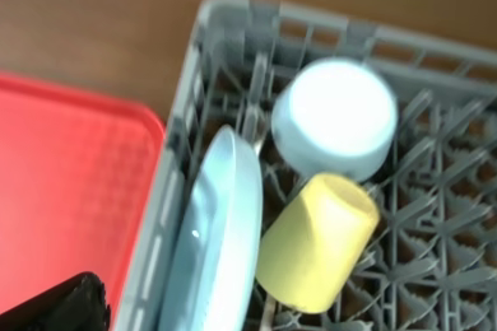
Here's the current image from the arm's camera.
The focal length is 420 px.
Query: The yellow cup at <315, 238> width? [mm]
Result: 64 mm
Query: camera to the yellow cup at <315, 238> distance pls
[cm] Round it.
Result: 28 cm
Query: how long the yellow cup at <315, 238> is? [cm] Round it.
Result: 10 cm
